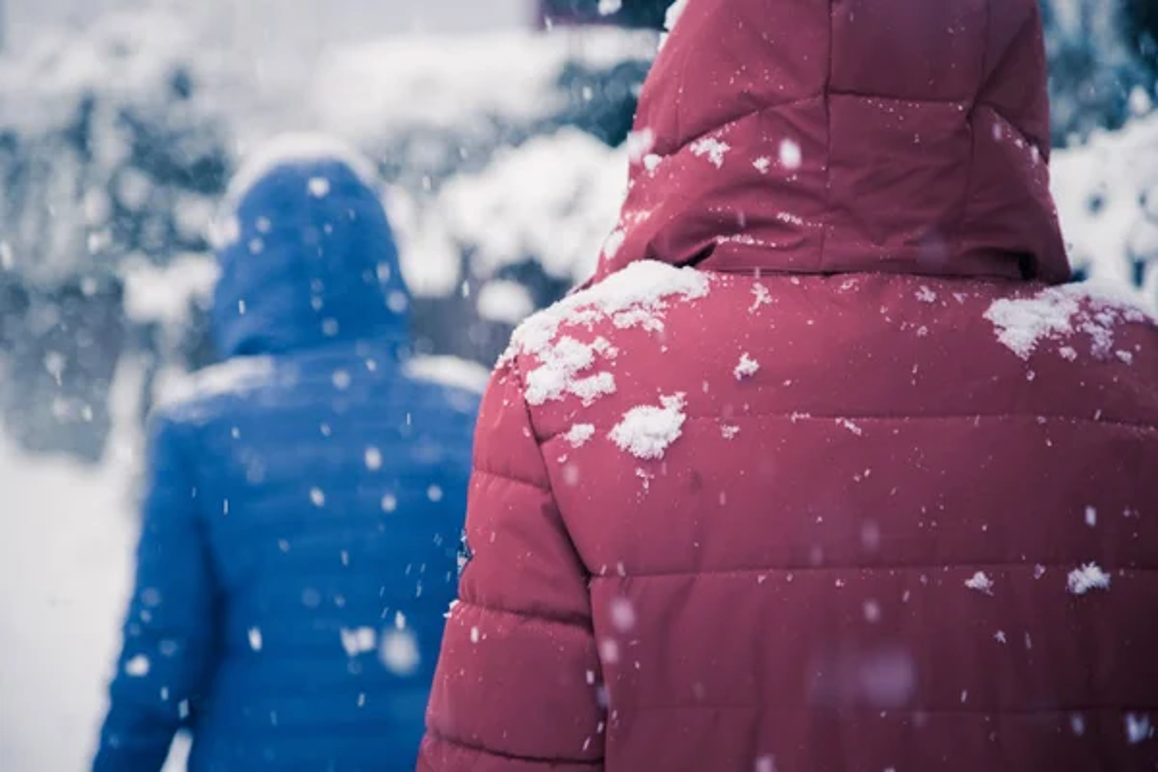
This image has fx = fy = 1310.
Q1. Tell me how wide the blue hood at (x=307, y=263) is.
A1. 0.3 m

